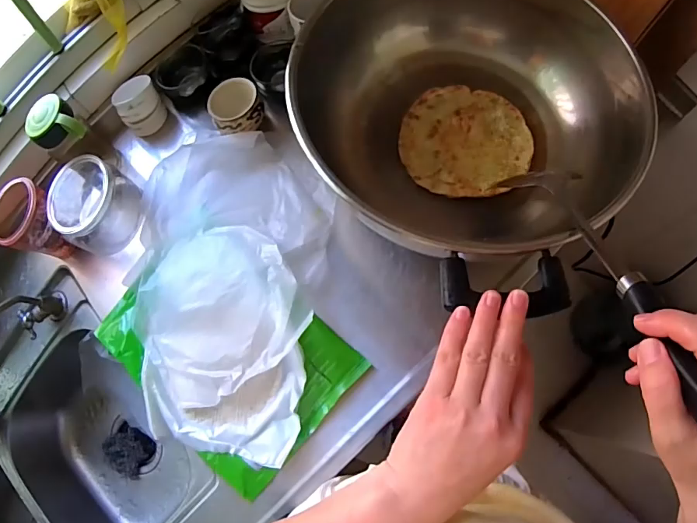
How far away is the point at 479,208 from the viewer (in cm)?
49.8

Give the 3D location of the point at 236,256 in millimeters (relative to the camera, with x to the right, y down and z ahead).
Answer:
(-130, -8, 545)

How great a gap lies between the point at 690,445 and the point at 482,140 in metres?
0.400

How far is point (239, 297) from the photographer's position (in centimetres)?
53.7

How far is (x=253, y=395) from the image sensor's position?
0.537 m

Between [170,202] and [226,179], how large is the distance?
8.0cm

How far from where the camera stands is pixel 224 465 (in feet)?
1.713

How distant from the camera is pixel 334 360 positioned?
1.808 ft

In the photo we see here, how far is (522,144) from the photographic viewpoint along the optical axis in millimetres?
504

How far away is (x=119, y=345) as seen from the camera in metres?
0.557

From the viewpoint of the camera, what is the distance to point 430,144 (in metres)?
0.518

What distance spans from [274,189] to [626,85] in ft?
1.392

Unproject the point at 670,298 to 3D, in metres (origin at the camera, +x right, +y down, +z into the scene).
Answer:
(0.772, 0.076, 0.968)

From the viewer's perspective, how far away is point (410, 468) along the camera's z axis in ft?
0.928

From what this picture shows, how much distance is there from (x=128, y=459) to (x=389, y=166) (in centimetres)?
63.1

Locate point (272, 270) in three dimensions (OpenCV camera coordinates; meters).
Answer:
(-0.086, 0.009, 0.535)
